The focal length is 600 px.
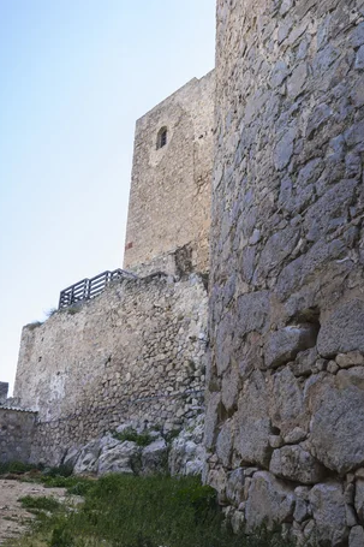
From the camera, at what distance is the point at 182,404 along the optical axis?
37.5 ft

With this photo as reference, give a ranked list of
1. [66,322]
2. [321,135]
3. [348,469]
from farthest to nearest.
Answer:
[66,322] > [321,135] > [348,469]

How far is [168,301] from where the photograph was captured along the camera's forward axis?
13.0 metres

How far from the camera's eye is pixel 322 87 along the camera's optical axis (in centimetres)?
333

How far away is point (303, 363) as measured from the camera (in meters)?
3.05

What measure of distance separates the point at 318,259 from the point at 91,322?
13.1 m

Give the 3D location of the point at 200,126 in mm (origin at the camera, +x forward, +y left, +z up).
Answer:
(18504, -559, 4542)

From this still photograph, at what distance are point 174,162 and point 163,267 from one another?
3.65 m

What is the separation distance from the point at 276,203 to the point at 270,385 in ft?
3.52

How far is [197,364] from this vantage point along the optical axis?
11540 millimetres

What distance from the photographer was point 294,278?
10.7 ft

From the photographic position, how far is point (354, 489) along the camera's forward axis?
2.57 meters

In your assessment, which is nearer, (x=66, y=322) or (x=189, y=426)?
(x=189, y=426)

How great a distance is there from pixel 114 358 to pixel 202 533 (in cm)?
1078

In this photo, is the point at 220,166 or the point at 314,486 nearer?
the point at 314,486

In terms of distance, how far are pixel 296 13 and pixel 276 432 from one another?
253cm

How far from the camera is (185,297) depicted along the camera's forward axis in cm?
1253

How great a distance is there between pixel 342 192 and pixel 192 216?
14.8 meters

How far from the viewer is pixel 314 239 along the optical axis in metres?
3.14

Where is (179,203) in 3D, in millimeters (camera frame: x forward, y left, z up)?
(18475, 73, 2151)

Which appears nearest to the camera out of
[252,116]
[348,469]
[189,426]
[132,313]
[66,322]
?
[348,469]

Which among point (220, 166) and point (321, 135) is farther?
point (220, 166)

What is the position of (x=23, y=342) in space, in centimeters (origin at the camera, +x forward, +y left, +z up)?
(1998, 524, -226)
